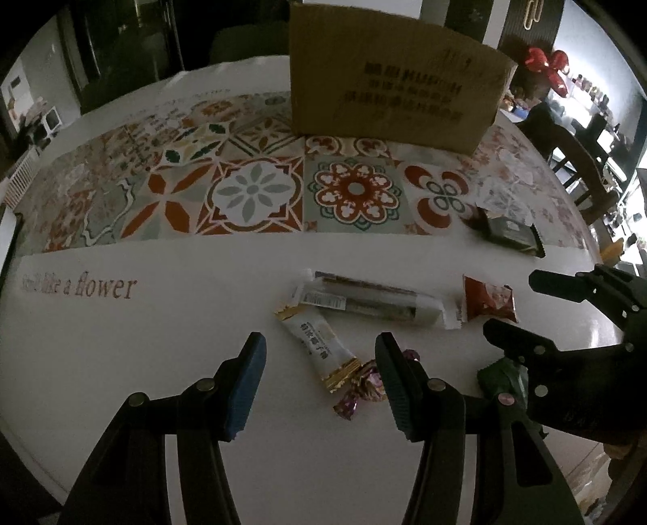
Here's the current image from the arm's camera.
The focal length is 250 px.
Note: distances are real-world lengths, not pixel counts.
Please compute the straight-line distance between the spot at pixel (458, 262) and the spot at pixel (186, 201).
23.8 centimetres
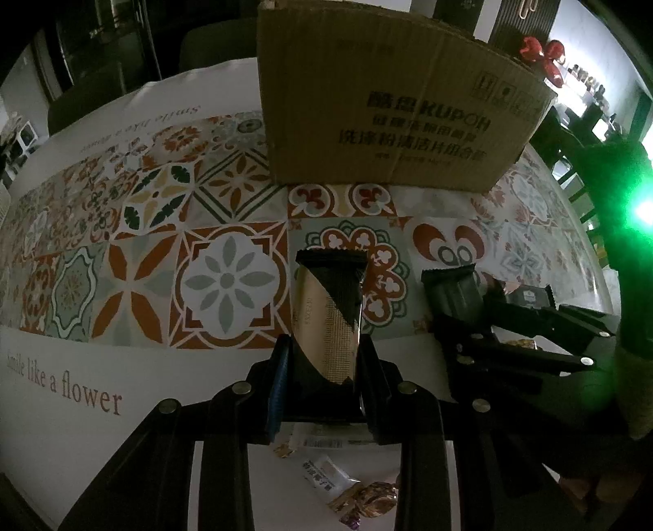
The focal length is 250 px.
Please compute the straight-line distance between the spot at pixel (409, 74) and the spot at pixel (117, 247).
26.6 centimetres
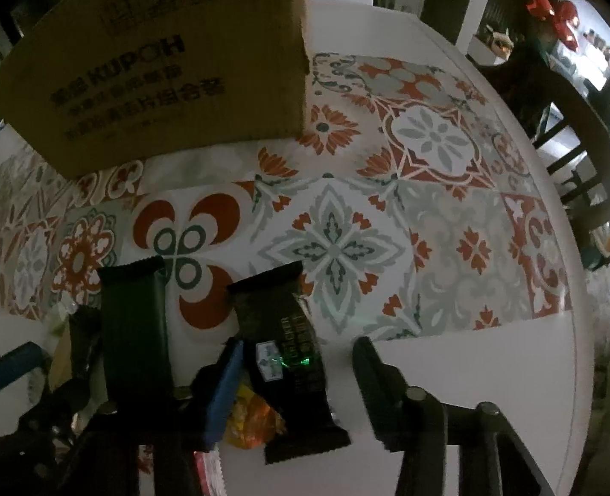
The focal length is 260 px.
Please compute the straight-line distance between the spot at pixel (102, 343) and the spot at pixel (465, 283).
21.5 centimetres
